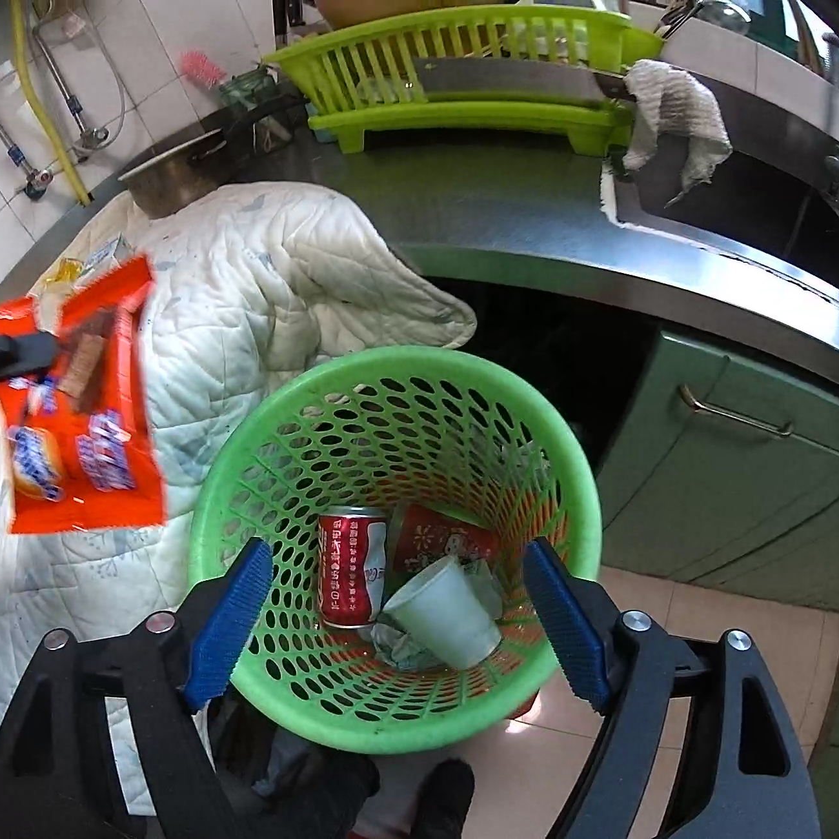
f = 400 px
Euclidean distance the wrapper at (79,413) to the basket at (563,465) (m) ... 0.25
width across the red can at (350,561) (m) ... 0.06
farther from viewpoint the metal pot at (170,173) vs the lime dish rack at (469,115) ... metal pot
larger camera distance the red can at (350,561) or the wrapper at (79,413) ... red can
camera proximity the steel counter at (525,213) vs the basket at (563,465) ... basket
